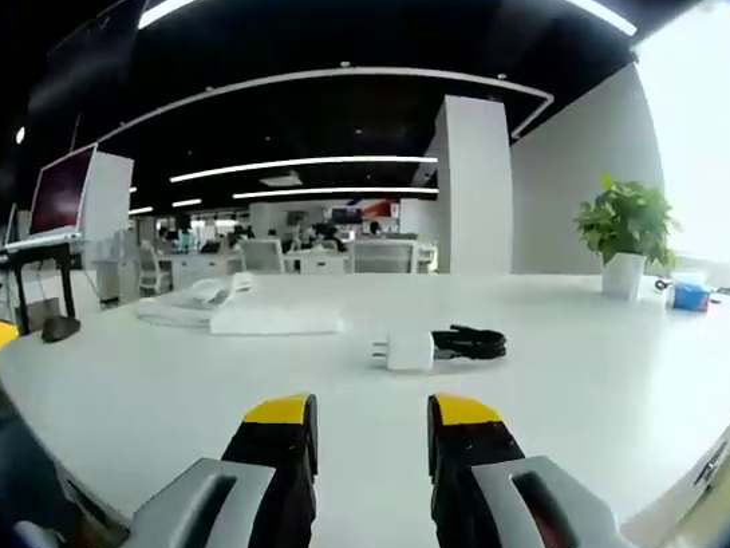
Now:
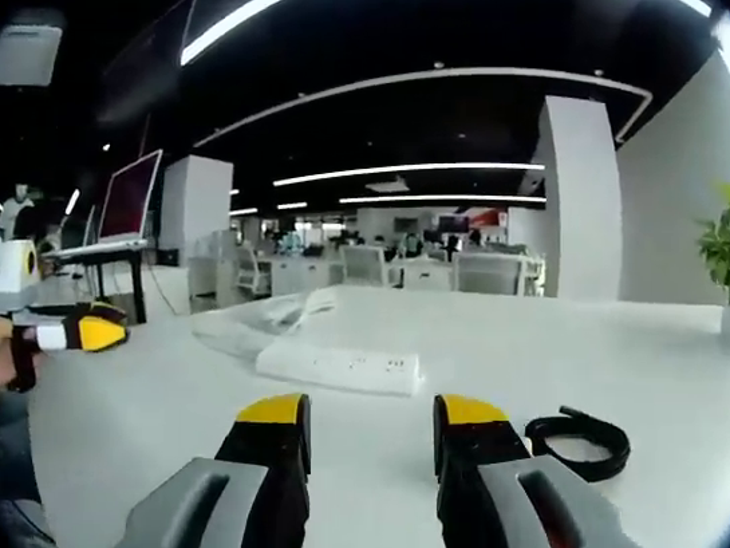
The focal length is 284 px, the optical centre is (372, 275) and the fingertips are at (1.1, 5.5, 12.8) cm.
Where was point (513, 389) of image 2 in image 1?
[429, 346]
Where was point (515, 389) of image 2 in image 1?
[430, 346]
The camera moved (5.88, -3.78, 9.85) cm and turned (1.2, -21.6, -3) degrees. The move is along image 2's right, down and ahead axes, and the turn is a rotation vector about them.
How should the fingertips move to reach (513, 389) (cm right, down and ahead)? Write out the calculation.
Same point in image 1: (429, 346)
Lens distortion: too large to triangulate
Depth ≈ 29.7 cm
Right of the camera ≈ 17.2 cm
Down from the camera ≈ 14.0 cm
From the fingertips = (right, down, depth) − fingertips = (17.2, 14.0, 29.7) − (1.1, 5.5, 12.8) = (16.1, 8.5, 16.9) cm
Is that point where the fingertips would close? no
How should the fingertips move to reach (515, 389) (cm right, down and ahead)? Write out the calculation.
Same point in image 1: (430, 346)
Lens distortion: too large to triangulate
Depth ≈ 29.7 cm
Right of the camera ≈ 17.4 cm
Down from the camera ≈ 14.0 cm
From the fingertips = (right, down, depth) − fingertips = (17.4, 14.0, 29.7) − (1.1, 5.5, 12.8) = (16.3, 8.5, 16.9) cm
Is that point where the fingertips would close? no
